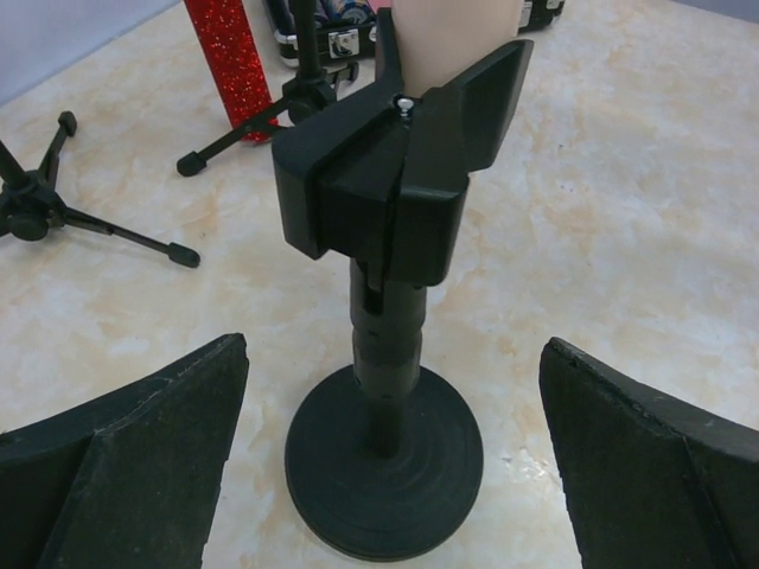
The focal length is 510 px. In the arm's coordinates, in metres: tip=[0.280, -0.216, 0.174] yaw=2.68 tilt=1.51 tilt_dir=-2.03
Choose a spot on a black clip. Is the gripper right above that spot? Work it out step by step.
Black clip: pixel (389, 191)
Spot straight below the gripper: (387, 351)
Offset right in the image ≈ 0.001 m
Offset up in the image ≈ -0.003 m
Image right, in the arm's axes = (cos(yaw), sin(yaw)) = (cos(2.68), sin(2.68)) = (-0.895, 0.445)
Image up, in the arm's axes = (-sin(yaw), cos(yaw)) = (-0.445, -0.895)
Move = offset right × image right + offset up × image up = 0.001 × (-0.895, 0.445) + (-0.003) × (-0.445, -0.895) = (0.000, 0.003) m
Goal = tip + move = (0.280, -0.216) + (0.000, 0.003) = (0.280, -0.213) m
Length of the move = √(0.000² + 0.003²) = 0.003 m
Lined up (within 0.02 m)? 0.003 < 0.02, so yes
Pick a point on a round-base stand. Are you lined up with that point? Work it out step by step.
Round-base stand: pixel (384, 468)
Spot straight below the gripper: (387, 351)
Offset right in the image ≈ -0.005 m
Offset up in the image ≈ 0.010 m (measured in the arm's xy plane; from this camera angle, the point appears below the landing spot)
Image right, in the arm's axes = (cos(yaw), sin(yaw)) = (cos(2.68), sin(2.68)) = (-0.895, 0.445)
Image up, in the arm's axes = (-sin(yaw), cos(yaw)) = (-0.445, -0.895)
Move = offset right × image right + offset up × image up = -0.005 × (-0.895, 0.445) + 0.010 × (-0.445, -0.895) = (0.000, -0.011) m
Goal = tip + move = (0.280, -0.216) + (0.000, -0.011) = (0.280, -0.227) m
Length of the move = √(0.000² + (-0.011)²) = 0.011 m
Lined up (within 0.02 m)? 0.011 < 0.02, so yes
